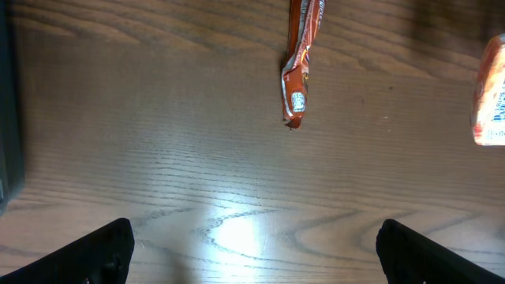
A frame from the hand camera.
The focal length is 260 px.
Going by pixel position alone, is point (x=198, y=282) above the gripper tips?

no

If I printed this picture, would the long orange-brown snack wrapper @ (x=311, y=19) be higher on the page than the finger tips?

yes

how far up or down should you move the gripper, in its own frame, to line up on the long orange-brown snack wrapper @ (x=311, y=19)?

up: 2.8 inches

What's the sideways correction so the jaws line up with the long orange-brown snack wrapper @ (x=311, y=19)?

right: 2.1 inches

